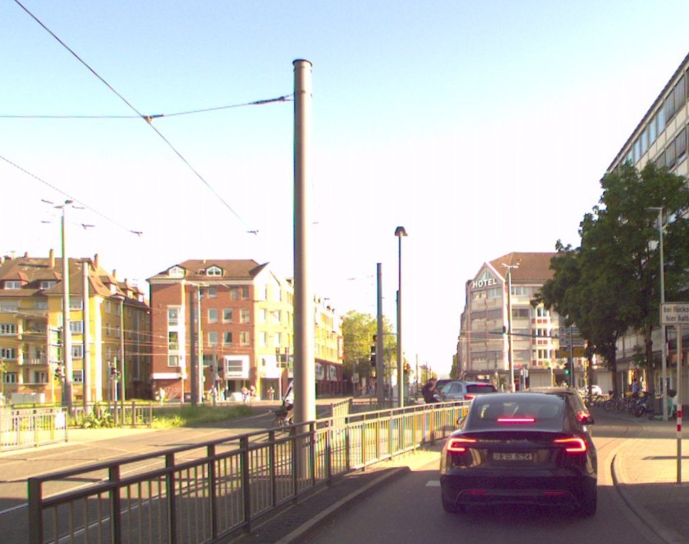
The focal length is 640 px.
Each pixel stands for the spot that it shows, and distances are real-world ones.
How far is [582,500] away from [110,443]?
14.8m

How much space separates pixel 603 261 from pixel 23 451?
2538 centimetres

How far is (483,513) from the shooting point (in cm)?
662

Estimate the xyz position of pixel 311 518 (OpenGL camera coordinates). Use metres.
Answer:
(-0.33, -2.60, -6.68)

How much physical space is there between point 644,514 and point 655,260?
22.0 m

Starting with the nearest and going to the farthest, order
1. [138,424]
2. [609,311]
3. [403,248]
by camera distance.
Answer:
1. [403,248]
2. [138,424]
3. [609,311]

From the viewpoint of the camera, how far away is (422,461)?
38.0 feet

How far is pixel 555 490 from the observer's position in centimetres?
625

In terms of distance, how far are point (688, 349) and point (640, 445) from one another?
1869 centimetres

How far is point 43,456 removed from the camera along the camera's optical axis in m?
15.0

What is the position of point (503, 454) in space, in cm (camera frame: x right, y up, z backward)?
(174, -194, -652)

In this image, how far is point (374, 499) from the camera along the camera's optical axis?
27.1 feet

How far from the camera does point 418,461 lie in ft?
37.2

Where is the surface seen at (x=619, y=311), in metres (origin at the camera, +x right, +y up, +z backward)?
(11.97, -1.55, -26.03)

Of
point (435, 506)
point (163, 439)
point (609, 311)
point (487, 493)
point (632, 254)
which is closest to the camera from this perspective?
point (487, 493)

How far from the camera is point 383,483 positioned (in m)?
9.27

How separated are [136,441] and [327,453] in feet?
36.1

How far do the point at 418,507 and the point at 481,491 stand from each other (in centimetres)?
123

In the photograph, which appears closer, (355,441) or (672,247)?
(355,441)

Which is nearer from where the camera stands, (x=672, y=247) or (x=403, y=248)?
(x=403, y=248)

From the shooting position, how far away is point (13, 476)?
459 inches

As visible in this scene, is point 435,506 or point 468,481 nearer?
point 468,481

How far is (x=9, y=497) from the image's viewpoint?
9.04 meters
